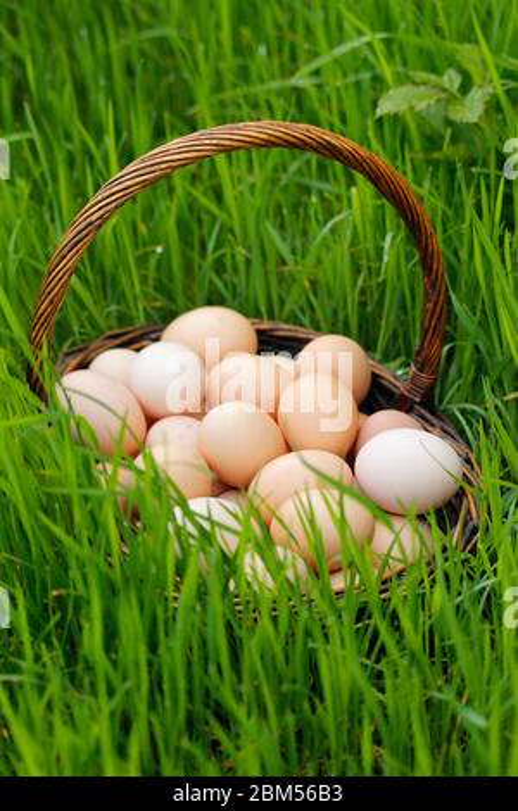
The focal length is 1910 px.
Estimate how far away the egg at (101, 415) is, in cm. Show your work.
Endpoints: (70, 372), (139, 450)
Physical span ≈ 5.9 cm
Apparent span = √((139 - 70)² + (450 - 372)²) = 104 px
Distance from the camera = focal length × physical span / apparent span = 1910 × 5.9 / 104 = 108.4 cm
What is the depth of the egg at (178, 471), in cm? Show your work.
Endpoints: (162, 443), (209, 496)
Physical span ≈ 3.9 cm
Apparent span = √((209 - 162)² + (496 - 443)²) = 71 px
Distance from the camera = focal length × physical span / apparent span = 1910 × 3.9 / 71 = 104.9 cm
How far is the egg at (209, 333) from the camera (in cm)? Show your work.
Endpoints: (161, 340), (243, 315)
Physical span ≈ 5.1 cm
Apparent span = √((243 - 161)² + (340 - 315)²) = 86 px
Distance from the camera = focal length × physical span / apparent span = 1910 × 5.1 / 86 = 113.3 cm
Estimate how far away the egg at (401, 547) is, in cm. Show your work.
Endpoints: (371, 544), (432, 544)
Physical span ≈ 3.2 cm
Apparent span = 432 - 371 = 61 px
Distance from the camera = focal length × physical span / apparent span = 1910 × 3.2 / 61 = 100.2 cm
